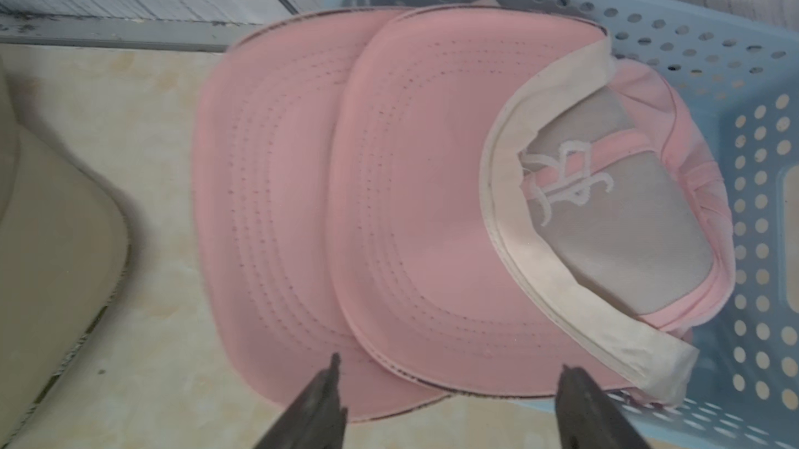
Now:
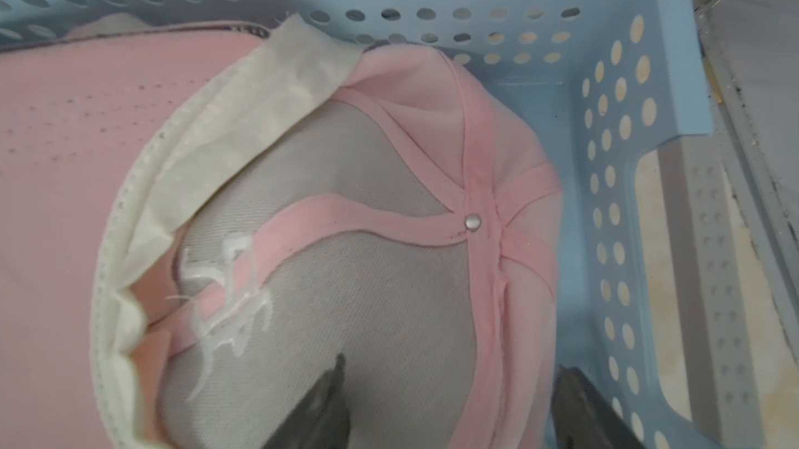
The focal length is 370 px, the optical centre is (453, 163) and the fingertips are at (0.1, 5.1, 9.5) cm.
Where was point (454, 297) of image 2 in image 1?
[690, 210]
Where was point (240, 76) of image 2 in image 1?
[582, 52]
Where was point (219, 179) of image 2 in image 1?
[560, 109]
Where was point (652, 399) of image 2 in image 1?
[781, 310]
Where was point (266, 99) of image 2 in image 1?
[587, 71]
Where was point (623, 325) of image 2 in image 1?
[758, 270]
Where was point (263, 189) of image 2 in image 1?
[591, 118]
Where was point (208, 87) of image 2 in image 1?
[572, 54]
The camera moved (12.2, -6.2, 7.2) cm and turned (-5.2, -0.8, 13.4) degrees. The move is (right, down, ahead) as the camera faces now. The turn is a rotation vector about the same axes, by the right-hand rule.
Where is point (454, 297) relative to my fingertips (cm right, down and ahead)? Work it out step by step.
Same point in image 1: (690, 210)
Lens distortion: small
With the camera's turn undone = (690, 210) rotated by (5.2, 0.8, -13.4) degrees = (698, 120)
Shift in x = 698 - 454 = 244 px
Pixels from centre = 698 - 453 = 245 px
Depth = (focal length × move right - pixels from centre × move ahead) / shift = (370 × 12.2 - 245 × 7.2) / 244 = (4514 - 1764) / 244 = 2750 / 244 = 11.3 cm
Right of the camera ≈ 0.0 cm
Down from the camera ≈ 3.8 cm
Offset = (right, down, depth) - fingertips = (0.0, 3.8, 11.3) - (0.1, 5.1, 9.5) = (-0.1, -1.3, 1.8) cm
Would the fingertips close on that exact spot? no
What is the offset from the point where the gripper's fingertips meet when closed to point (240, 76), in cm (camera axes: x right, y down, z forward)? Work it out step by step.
Same point in image 1: (582, 52)
Lens distortion: small
With the camera's turn undone = (582, 52) rotated by (5.2, 0.8, -13.4) degrees = (558, -15)
Shift in x = 558 - 240 = 318 px
Pixels from centre = 558 - 453 = 105 px
Depth = (focal length × move right - pixels from centre × move ahead) / shift = (370 × 12.2 - 105 × 7.2) / 318 = (4514 - 756) / 318 = 3758 / 318 = 11.8 cm
Right of the camera ≈ -6.8 cm
Down from the camera ≈ -2.6 cm
Offset = (right, down, depth) - fingertips = (-6.8, -2.6, 11.8) - (0.1, 5.1, 9.5) = (-6.9, -7.7, 2.3) cm
Would the fingertips close on that exact spot? no
